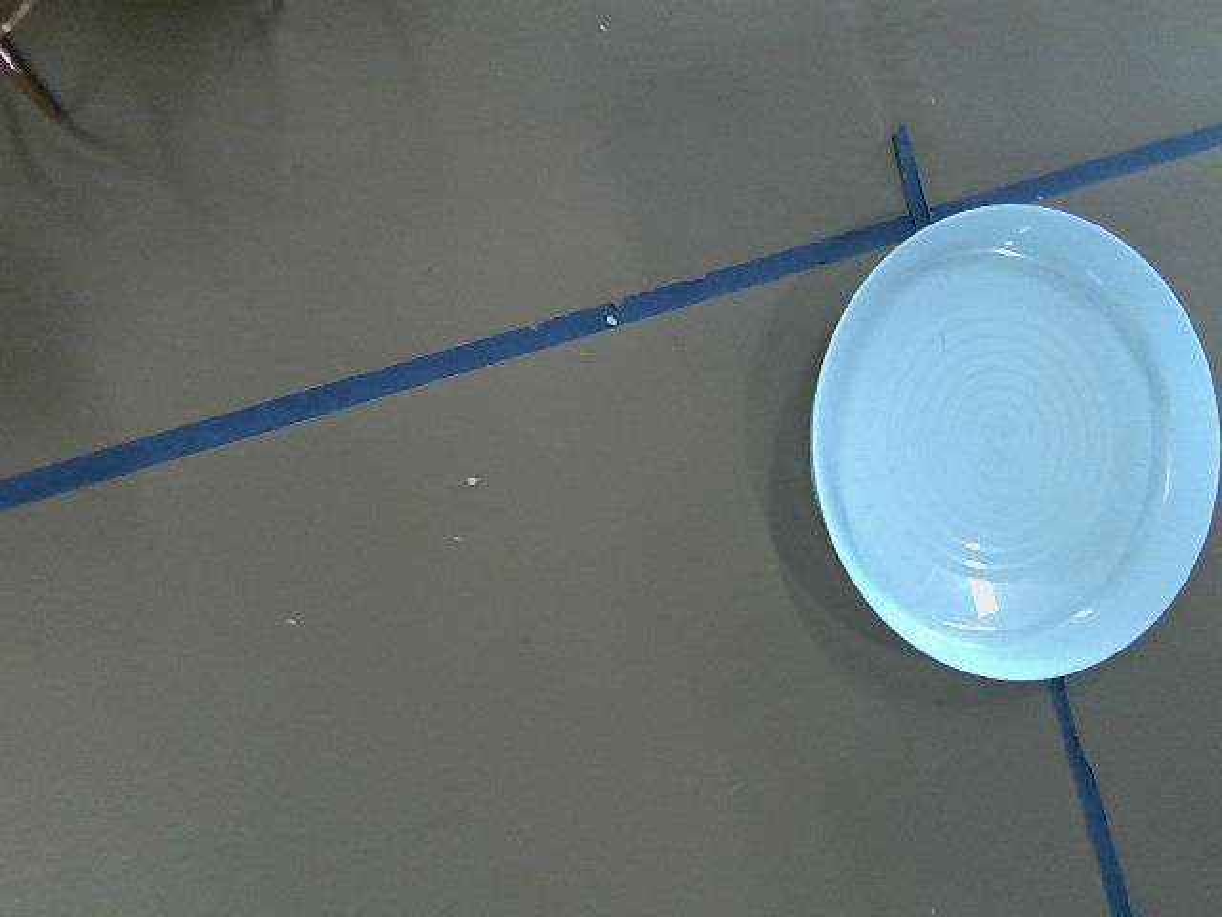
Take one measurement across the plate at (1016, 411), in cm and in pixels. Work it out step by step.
True span ≈ 17.5 cm
Edge pixels: (1015, 207), (1015, 679)
Span in the image = 679 − 207 = 472 px
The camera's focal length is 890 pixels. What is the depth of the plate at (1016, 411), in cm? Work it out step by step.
Depth = focal length × true span ÷ span in the image = 890 × 17.5 ÷ 472 = 33.0 cm
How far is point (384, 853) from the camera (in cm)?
28.3
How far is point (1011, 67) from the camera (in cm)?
33.6
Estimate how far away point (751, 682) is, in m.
0.31
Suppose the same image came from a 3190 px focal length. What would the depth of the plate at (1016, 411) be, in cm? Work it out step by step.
Depth = focal length × true span ÷ span in the image = 3190 × 17.5 ÷ 472 = 118.3 cm
